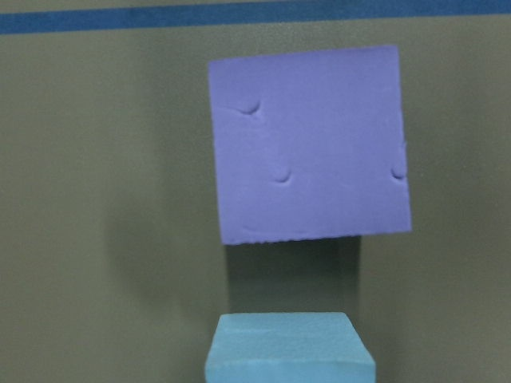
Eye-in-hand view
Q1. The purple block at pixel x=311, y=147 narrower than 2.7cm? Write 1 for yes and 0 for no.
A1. 0

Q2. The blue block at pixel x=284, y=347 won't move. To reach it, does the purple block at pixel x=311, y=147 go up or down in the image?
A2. Down

